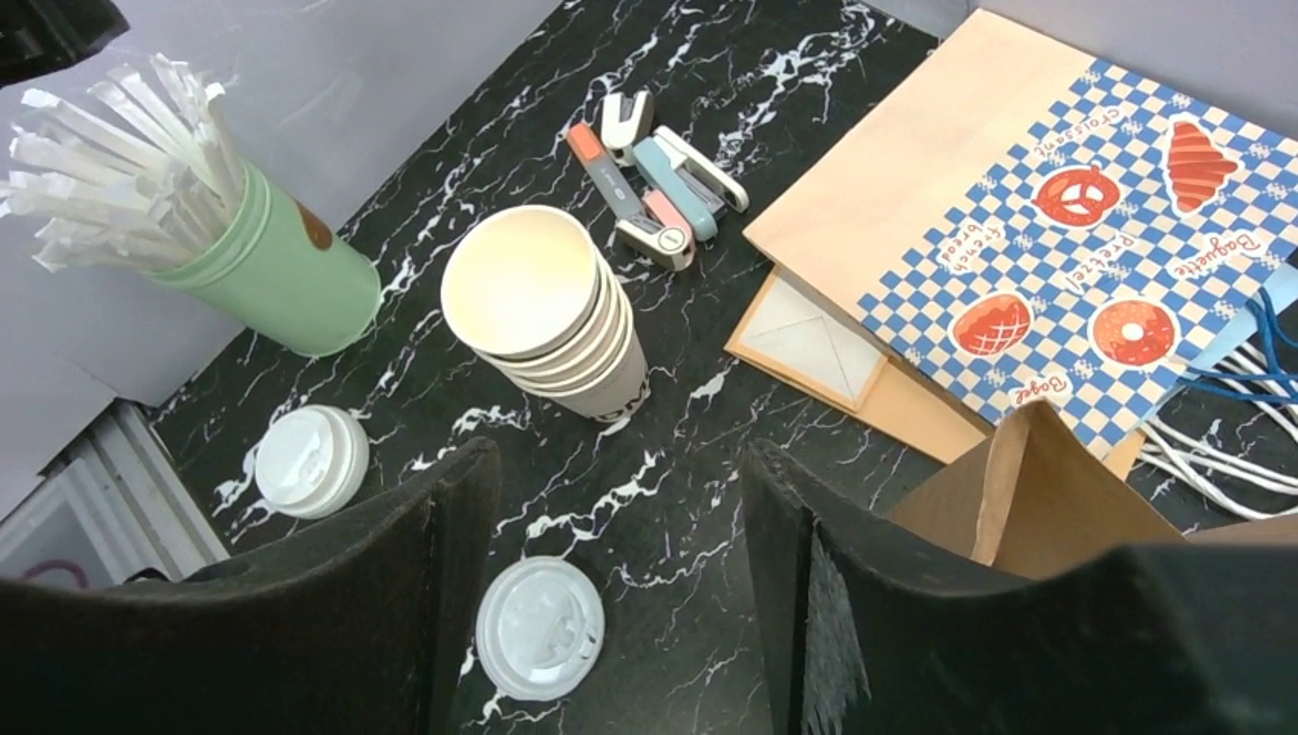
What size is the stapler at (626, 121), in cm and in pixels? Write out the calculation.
True size ≈ 6.2 cm
Endpoints: (626, 97), (626, 166)
Size in the image = 166 - 97 = 69 px
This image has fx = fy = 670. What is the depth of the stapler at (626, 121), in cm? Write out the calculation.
Depth = focal length × true size / size in the image = 670 × 6.2 / 69 = 60.2 cm
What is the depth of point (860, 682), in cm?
6.9
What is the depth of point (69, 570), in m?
0.568
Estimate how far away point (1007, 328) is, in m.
0.436
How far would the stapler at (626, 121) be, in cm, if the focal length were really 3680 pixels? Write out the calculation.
Depth = focal length × true size / size in the image = 3680 × 6.2 / 69 = 330.7 cm
